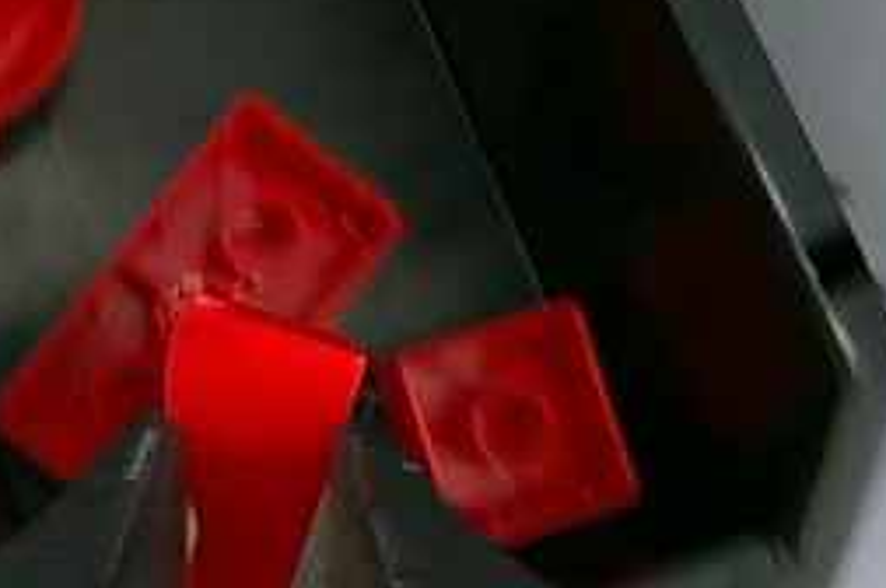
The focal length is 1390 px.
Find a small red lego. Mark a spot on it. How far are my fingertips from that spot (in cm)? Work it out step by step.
Where the fingertips would meet: at (251, 443), depth ≈ 14.9 cm
Small red lego: at (499, 404), depth ≈ 21.7 cm
Ahead = object depth − fingertip depth = 21.7 − 14.9 = 6.8 cm
Right of the fingertips ≈ 3.9 cm
Down from the fingertips ≈ 0.3 cm
Straight-line distance = √(ahead² + right² + down²) = √(6.8² + 3.9² + 0.3²) = 7.8 cm
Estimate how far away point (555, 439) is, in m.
0.216
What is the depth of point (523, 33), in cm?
21.5
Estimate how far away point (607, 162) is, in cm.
20.5
